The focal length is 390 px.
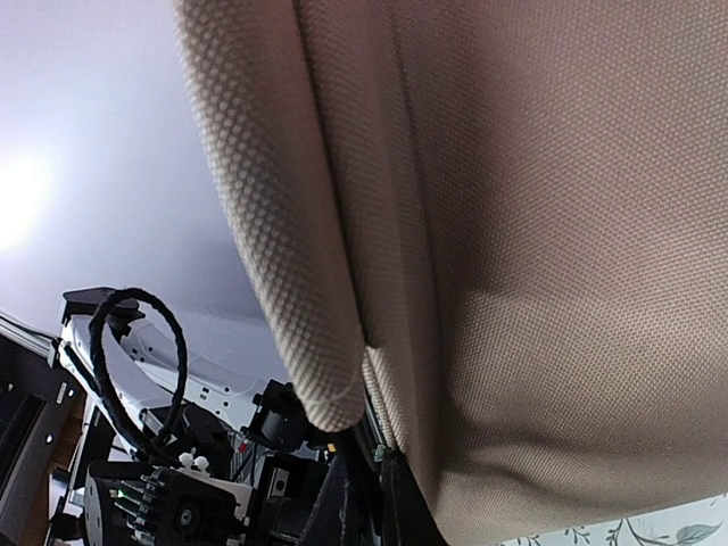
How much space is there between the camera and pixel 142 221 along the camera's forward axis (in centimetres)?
57.5

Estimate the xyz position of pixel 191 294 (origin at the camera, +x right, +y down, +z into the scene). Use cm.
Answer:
(-32.2, 4.3, 67.0)

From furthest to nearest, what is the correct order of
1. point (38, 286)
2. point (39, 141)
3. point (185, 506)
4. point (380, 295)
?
point (38, 286)
point (39, 141)
point (185, 506)
point (380, 295)

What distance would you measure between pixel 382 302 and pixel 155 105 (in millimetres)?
578

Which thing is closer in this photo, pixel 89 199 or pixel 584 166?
pixel 584 166

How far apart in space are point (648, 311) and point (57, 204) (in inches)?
30.22

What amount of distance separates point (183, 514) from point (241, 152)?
149 millimetres

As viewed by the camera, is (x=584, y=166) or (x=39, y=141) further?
(x=39, y=141)

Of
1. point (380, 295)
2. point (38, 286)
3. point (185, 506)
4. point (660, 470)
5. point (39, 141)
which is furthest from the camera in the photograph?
point (38, 286)

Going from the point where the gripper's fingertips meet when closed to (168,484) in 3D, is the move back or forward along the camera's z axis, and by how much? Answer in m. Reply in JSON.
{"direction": "forward", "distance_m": 0.027}

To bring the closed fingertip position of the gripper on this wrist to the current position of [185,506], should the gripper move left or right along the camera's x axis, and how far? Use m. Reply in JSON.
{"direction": "left", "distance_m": 0.075}

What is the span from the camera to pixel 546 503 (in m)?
0.100

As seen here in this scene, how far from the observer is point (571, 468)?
0.096 metres

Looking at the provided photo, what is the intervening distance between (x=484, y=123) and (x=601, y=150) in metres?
0.029

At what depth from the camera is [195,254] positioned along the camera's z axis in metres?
0.626

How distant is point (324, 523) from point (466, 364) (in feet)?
0.180

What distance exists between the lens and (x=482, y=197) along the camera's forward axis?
0.085m

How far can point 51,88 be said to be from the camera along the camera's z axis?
0.413 meters

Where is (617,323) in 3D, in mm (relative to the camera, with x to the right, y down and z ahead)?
(63, 13, 83)

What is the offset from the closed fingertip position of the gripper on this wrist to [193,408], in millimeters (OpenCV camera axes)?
(-144, 62, 194)

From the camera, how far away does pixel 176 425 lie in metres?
0.265

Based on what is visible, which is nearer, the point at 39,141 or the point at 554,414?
the point at 554,414

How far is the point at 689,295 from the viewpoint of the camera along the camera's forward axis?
0.244ft

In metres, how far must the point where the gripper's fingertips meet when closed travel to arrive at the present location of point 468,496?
0.041

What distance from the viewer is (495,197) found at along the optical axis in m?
0.084

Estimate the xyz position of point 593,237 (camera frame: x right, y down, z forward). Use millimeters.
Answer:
(54, -8, 81)

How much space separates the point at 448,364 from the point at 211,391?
39.2cm
